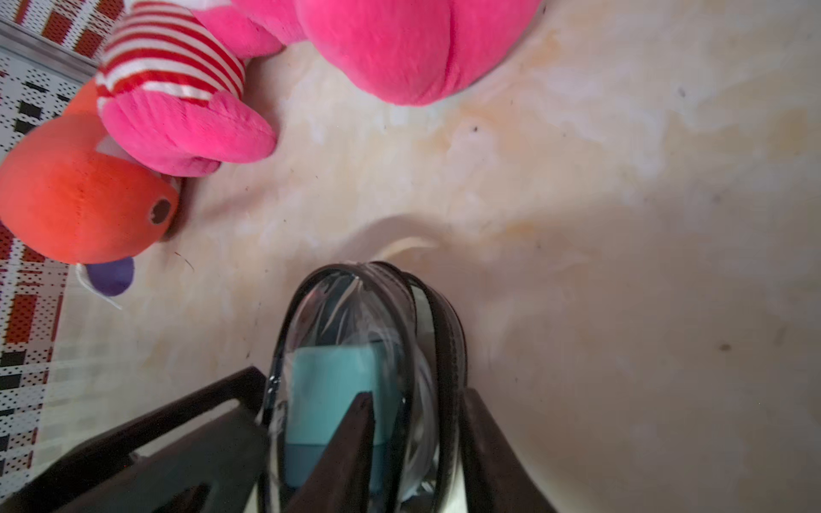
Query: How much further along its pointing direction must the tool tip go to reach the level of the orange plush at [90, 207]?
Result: 129 mm
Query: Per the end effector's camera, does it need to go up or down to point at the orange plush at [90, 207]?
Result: up
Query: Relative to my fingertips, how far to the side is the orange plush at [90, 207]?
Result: 229 mm left
